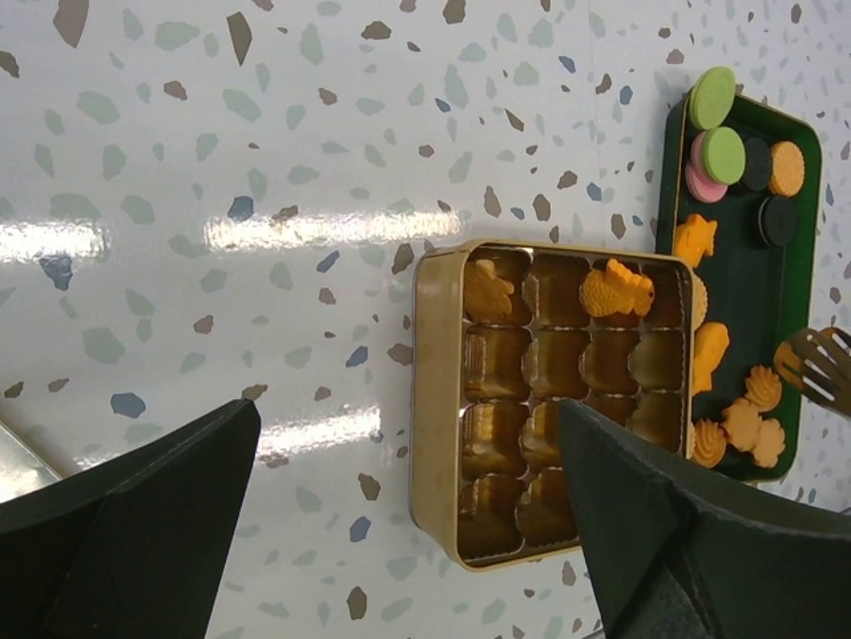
Question: For the orange cookie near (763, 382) to switch to the other side of the gripper, must it move right or left in the camera's view?
A) left
B) right
Answer: A

Question: Compared with panning left, does panning the camera right carry more or less chance of the orange cookie blocking the middle of the view?
A) more
B) less
Answer: A

Question: Which way should the gripper drift, left or right, to bump into the dark green rectangular tray near (758, 285)?
A) left
B) right
Answer: B

